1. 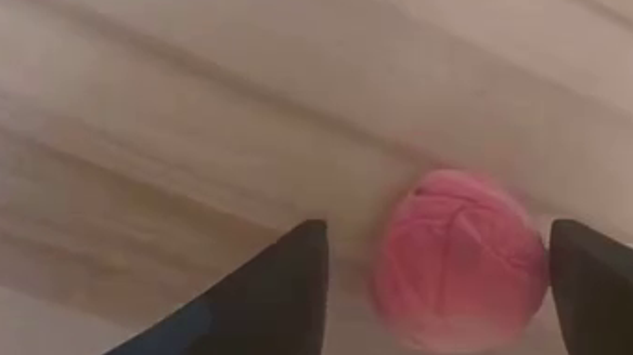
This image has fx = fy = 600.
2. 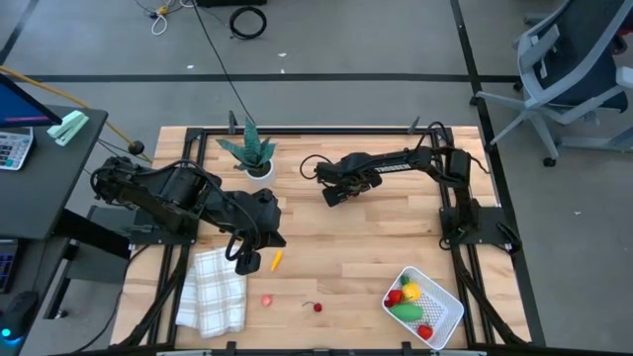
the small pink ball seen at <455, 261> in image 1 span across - 3cm
